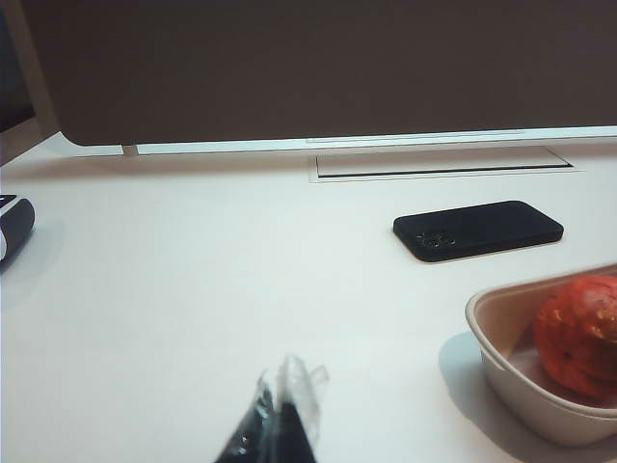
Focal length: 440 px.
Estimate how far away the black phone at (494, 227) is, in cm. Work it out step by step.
Actual size: about 17.0 cm
Edge pixels: (402, 242), (553, 219)
Apparent size = sqrt((553 - 402)^2 + (242 - 219)^2) = 153 px
Distance = focal length * actual size / apparent size = 440 * 17.0 / 153 = 48.9 cm
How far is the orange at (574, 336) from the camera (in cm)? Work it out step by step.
Actual size: about 7.1 cm
Edge pixels: (574, 277), (574, 392)
Apparent size = 392 - 277 = 115 px
Distance = focal length * actual size / apparent size = 440 * 7.1 / 115 = 27.2 cm
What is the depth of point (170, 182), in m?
0.631
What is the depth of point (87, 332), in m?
0.353
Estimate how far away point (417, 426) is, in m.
0.268
